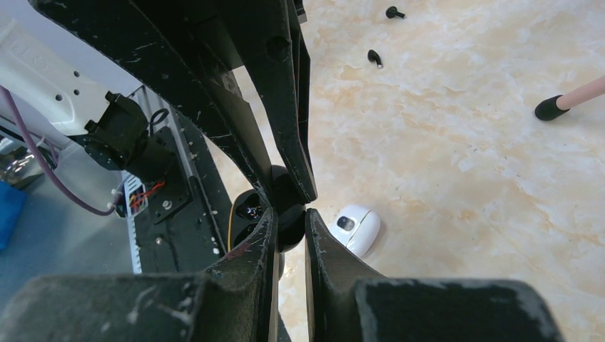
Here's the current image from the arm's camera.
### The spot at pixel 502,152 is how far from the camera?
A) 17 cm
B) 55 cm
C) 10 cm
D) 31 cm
D

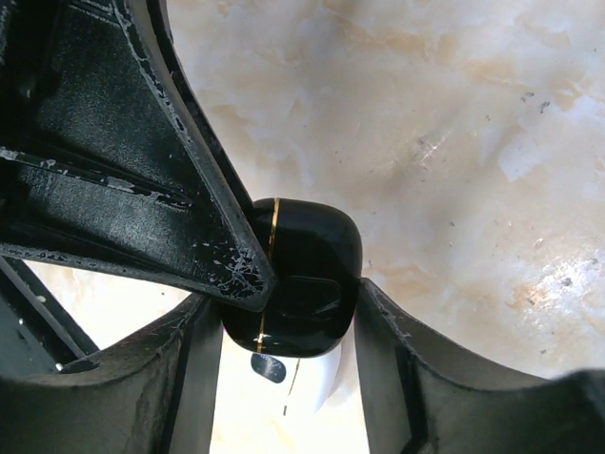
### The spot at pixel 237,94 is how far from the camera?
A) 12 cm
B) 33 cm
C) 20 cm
C

